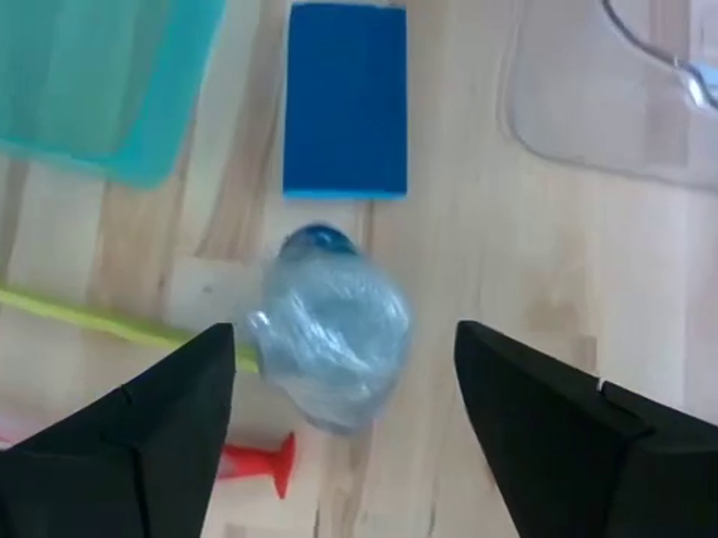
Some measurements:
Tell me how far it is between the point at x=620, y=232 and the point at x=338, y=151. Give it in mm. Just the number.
153

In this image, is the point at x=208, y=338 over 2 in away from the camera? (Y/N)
Y

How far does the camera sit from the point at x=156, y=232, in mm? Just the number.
247

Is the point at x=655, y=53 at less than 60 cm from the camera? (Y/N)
Y

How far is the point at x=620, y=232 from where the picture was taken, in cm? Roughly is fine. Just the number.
27

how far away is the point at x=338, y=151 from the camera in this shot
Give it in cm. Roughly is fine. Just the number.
25

